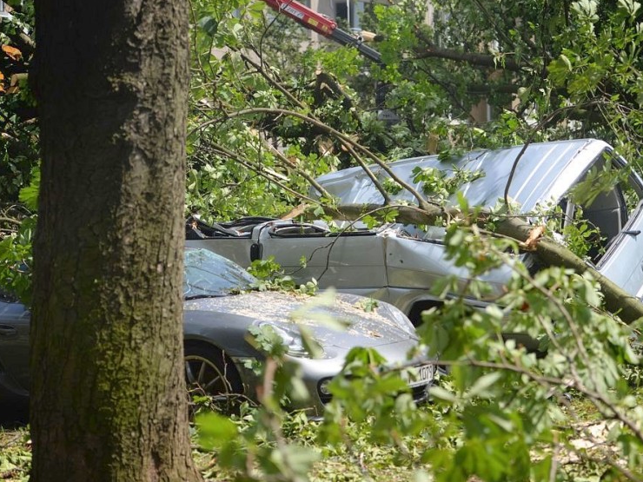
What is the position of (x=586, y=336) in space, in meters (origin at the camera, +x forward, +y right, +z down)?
(5.78, 0.84, 0.31)

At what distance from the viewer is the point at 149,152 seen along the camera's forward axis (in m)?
7.32

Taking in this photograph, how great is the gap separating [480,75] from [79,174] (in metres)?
19.1

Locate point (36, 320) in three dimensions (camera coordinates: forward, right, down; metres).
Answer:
(7.43, -1.17, 0.32)

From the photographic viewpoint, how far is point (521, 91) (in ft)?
53.7

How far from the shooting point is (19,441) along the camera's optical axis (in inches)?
426

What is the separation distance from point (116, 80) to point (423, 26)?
19.5 m

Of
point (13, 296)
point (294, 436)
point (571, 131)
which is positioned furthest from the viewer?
point (571, 131)

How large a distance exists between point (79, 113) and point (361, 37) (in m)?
22.2

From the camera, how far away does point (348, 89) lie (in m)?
23.5

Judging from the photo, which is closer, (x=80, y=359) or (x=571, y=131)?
(x=80, y=359)

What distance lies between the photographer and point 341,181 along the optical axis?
60.2ft

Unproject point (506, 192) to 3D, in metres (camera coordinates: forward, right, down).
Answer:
(13.72, 1.40, -0.37)

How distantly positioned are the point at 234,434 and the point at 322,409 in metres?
7.00

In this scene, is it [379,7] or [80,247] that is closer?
[80,247]

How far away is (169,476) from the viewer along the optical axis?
7481 mm

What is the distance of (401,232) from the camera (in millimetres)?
15795

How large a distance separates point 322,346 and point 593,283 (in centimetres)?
543

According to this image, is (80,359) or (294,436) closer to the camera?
(80,359)

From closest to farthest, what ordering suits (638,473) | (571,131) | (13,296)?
(638,473) < (13,296) < (571,131)

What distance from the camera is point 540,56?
20807mm

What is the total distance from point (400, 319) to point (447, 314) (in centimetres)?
837

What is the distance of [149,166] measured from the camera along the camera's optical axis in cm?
732
